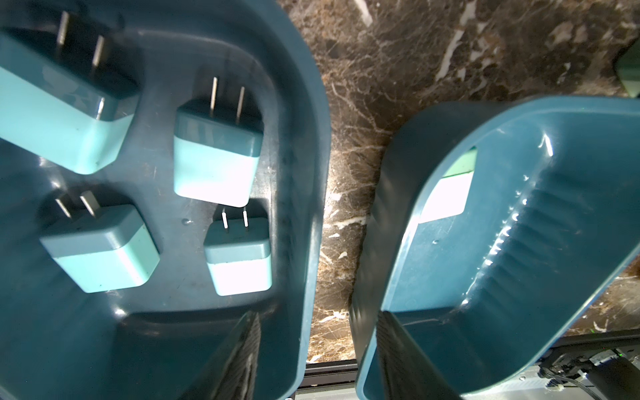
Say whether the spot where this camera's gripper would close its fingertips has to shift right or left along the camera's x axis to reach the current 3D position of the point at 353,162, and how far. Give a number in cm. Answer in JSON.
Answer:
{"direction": "right", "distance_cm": 2.6}

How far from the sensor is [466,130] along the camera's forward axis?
0.09 meters

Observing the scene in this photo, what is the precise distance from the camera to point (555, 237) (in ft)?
0.58

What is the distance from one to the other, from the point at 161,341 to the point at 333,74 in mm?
239

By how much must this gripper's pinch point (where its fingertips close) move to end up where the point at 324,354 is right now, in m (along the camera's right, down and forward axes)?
(0.010, 0.127, 0.172)

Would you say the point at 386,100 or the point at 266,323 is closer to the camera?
the point at 386,100

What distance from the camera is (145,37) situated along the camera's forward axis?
0.357 feet

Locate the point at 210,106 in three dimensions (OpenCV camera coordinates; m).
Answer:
(-0.055, -0.043, 0.118)

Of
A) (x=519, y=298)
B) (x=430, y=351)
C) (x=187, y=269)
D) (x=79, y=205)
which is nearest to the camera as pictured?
(x=79, y=205)

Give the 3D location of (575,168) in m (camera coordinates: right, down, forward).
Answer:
(0.189, -0.018, 0.163)

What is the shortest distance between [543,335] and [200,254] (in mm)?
283

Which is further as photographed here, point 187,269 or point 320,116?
point 187,269

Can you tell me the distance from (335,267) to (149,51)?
0.19 meters

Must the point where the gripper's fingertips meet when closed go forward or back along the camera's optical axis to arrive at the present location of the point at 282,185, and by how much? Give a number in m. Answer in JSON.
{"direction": "forward", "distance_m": 0.057}

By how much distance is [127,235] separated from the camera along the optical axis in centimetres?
13.4

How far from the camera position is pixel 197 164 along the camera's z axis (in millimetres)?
112

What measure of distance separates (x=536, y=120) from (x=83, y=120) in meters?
0.26

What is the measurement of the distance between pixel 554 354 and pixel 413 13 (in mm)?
517

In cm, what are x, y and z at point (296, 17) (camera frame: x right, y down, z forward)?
(-1.0, -8.5, 11.4)

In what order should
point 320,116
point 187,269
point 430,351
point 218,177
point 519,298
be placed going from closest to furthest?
point 320,116, point 218,177, point 187,269, point 519,298, point 430,351

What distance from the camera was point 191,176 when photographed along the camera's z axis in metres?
0.12

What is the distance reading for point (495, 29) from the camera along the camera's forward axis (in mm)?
130

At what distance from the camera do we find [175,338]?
19.4 cm

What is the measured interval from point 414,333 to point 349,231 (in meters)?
0.15

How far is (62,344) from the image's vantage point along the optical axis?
14.3 cm

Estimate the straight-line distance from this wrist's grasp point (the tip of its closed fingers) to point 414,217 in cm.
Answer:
6.1

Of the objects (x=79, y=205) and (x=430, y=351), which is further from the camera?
(x=430, y=351)
